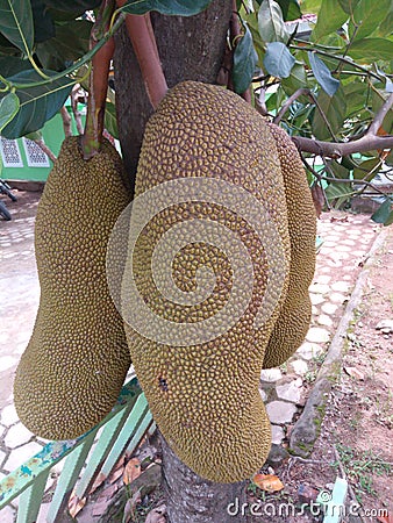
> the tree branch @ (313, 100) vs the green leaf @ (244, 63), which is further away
the tree branch
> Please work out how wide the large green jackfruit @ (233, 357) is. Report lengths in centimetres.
23.3 centimetres
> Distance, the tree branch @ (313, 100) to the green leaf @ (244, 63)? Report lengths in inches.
13.0 inches
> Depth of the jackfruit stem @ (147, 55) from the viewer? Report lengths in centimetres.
82.6 centimetres
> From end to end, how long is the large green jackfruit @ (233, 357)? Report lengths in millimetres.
493 millimetres
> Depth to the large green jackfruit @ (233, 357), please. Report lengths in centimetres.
83.4 centimetres
